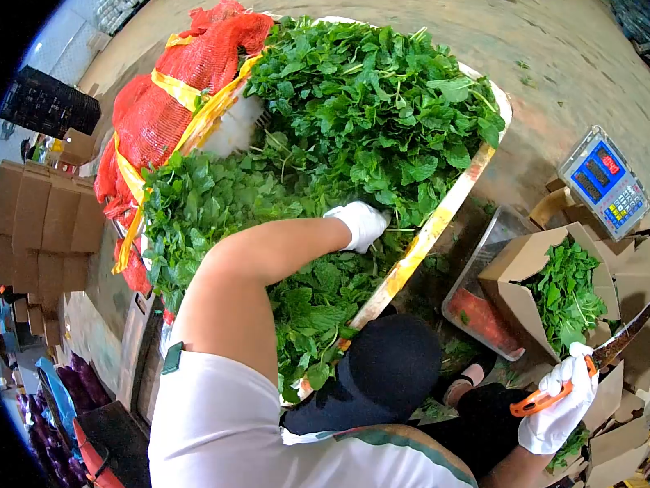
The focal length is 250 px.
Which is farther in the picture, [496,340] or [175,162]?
[496,340]

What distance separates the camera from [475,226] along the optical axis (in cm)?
61.4

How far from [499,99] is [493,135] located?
0.11 metres

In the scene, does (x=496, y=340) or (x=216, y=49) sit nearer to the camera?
(x=216, y=49)

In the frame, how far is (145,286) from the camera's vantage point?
514 mm

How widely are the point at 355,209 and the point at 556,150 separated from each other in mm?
759

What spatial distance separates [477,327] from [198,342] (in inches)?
23.20

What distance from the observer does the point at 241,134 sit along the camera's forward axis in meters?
0.51

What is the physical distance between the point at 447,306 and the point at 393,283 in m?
0.30

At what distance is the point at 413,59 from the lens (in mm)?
255

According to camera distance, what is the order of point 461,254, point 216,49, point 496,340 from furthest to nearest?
1. point 461,254
2. point 496,340
3. point 216,49

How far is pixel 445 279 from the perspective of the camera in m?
0.62

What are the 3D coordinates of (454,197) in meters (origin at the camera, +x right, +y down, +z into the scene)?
(0.179, -0.067, 0.313)

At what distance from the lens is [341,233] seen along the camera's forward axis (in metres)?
0.38

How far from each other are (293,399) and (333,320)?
11.3cm

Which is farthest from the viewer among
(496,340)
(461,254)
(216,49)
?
(461,254)

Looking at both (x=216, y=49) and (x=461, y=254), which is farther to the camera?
(x=461, y=254)

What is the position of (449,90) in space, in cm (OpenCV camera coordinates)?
(15.2, -20.0, 24.9)

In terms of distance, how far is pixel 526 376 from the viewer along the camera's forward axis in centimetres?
50.7

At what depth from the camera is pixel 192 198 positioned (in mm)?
357

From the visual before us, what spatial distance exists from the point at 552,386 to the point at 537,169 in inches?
27.11

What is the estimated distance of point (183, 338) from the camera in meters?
0.15

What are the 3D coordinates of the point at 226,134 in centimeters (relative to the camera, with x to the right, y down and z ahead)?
(-21.7, -23.2, 47.4)
